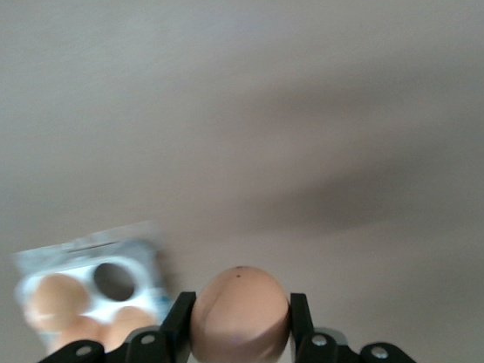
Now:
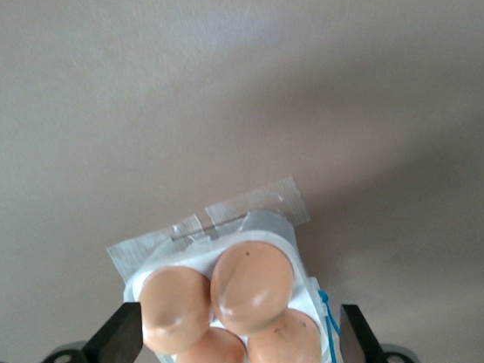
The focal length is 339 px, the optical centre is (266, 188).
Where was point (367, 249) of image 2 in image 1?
[203, 272]
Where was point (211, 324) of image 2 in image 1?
[82, 314]
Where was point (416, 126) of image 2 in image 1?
[234, 199]
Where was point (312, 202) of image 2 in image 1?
[166, 237]
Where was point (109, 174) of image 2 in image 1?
[21, 202]
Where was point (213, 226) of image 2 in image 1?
[95, 246]
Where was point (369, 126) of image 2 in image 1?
[204, 194]
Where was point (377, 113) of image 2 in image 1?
[209, 187]
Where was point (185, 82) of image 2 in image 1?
[82, 150]
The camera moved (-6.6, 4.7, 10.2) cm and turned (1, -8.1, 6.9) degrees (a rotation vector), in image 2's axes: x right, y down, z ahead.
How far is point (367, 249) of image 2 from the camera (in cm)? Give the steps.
In image 1: (203, 272)
Lens distortion: small
Corrected for the turn = (203, 272) rotated by (-1, 8.1, -6.9) degrees = (262, 281)
Parallax in x = 262 - 367 = -105 px
Pixels from centre = 262 - 266 = -4 px
Depth = (focal length * move right - pixels from centre * move ahead) / parallax = (339 * (-6.6) - (-4) * 10.2) / (-105) = (-2237.4 - (-40.8)) / (-105) = -2196.6 / (-105) = 20.9 cm
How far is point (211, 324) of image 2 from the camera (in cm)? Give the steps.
In image 1: (82, 314)
Lens distortion: small
Corrected for the turn = (82, 314) rotated by (-1, 8.1, -6.9) degrees = (154, 330)
Parallax in x = 154 - 211 = -57 px
Pixels from centre = 154 - 266 = -112 px
Depth = (focal length * move right - pixels from centre * move ahead) / parallax = (339 * (-6.6) - (-112) * 10.2) / (-57) = (-2237.4 - (-1142.4)) / (-57) = -1095 / (-57) = 19.2 cm
